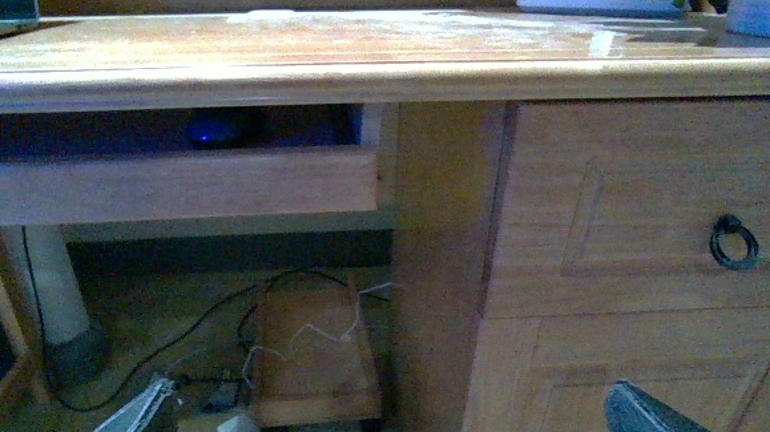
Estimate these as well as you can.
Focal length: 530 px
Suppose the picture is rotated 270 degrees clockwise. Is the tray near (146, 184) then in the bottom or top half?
bottom
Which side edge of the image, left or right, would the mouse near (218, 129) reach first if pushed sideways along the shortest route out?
left
